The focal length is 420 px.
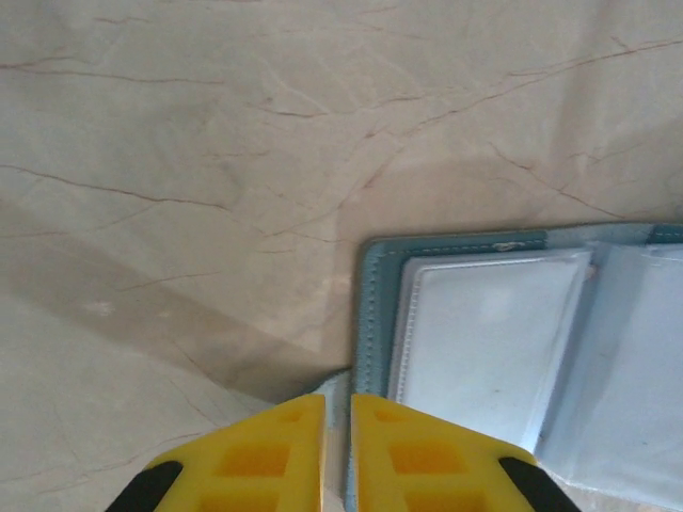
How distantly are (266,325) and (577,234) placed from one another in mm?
98

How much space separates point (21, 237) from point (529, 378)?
0.144 meters

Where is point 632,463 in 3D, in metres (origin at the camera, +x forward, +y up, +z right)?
(0.146, -0.072, 0.104)

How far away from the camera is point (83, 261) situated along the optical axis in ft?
0.306

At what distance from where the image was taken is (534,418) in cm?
14.3

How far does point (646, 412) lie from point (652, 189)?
0.246 feet

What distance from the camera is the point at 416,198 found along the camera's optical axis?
4.38 inches

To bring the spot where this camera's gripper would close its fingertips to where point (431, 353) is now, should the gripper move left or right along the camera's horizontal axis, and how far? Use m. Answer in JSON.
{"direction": "right", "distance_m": 0.027}

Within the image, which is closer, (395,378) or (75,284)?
(75,284)

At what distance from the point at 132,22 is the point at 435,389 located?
12.0 cm

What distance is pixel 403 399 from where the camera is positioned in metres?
0.128

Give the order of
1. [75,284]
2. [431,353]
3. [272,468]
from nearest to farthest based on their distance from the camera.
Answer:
[272,468] → [75,284] → [431,353]

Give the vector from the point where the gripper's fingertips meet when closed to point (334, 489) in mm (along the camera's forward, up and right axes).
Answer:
(54, -47, -1)

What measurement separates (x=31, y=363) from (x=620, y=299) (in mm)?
166

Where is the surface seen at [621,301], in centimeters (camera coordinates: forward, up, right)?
(13.1, -1.4, 9.0)

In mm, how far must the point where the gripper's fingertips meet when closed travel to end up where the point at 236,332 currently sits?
36

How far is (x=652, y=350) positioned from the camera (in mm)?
135

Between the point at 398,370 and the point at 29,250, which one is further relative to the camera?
the point at 398,370

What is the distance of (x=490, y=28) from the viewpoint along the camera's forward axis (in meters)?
0.099

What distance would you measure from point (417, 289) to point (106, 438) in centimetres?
9.4

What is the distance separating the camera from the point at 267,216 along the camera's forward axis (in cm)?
10.1

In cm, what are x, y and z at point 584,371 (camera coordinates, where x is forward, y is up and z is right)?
(14.1, -3.9, 8.5)

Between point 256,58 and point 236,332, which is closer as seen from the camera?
point 256,58

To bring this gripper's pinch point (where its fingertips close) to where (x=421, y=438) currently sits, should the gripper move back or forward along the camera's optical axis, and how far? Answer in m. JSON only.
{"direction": "back", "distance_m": 0.023}

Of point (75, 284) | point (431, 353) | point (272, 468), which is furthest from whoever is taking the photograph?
point (431, 353)

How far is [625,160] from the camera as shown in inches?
4.99

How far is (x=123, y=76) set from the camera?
0.268 feet
